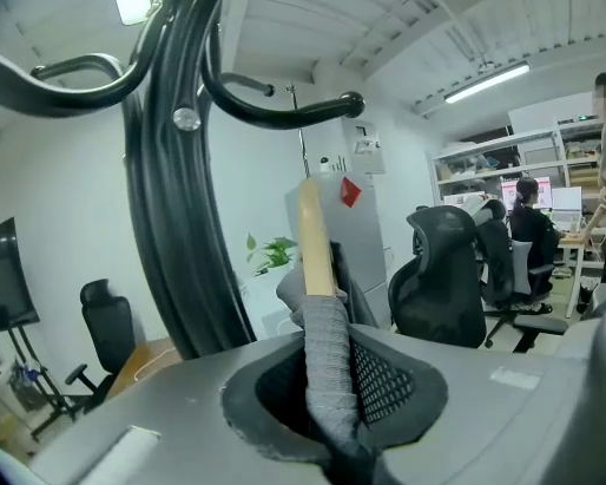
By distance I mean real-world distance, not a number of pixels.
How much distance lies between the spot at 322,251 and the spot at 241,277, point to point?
roughly 1385 millimeters
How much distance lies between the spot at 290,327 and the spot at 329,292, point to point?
roughly 527 millimeters
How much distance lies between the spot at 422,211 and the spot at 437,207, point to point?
roughly 94 millimeters
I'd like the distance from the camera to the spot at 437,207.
Estimated at 491 millimeters.
